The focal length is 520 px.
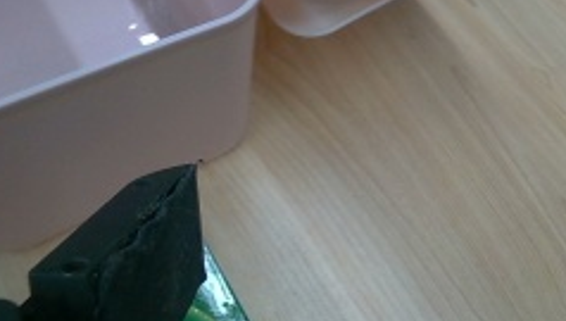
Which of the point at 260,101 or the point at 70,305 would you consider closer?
the point at 70,305

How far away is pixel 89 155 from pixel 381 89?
18.4cm

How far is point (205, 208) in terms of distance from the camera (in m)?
0.292

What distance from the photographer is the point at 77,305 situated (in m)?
0.067

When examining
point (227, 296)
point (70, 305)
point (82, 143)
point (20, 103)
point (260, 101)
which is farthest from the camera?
point (260, 101)

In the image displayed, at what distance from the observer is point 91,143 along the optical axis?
221 millimetres

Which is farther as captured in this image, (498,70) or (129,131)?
(498,70)

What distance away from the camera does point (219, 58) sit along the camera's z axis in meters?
0.213

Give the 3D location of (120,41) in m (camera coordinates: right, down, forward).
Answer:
(-0.098, -0.073, 0.332)

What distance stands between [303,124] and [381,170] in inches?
2.17

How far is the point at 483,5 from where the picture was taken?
0.372 meters

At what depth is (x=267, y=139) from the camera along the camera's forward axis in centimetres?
31.2

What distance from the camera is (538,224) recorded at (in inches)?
11.85

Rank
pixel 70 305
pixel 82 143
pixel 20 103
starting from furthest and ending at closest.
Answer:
pixel 82 143 > pixel 20 103 > pixel 70 305

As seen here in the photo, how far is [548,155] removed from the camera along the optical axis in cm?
32.2

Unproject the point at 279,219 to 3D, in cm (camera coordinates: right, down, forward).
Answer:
(-0.1, 3.3, 29.2)

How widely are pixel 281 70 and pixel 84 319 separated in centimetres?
27.8

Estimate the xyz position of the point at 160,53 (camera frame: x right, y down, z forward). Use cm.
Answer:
(-4.3, -3.8, 19.1)

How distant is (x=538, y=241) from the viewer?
29.6 cm

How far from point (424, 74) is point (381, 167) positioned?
0.078 m

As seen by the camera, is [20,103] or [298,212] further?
[298,212]

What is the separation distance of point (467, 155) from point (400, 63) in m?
0.078

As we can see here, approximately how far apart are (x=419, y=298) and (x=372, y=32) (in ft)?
0.596
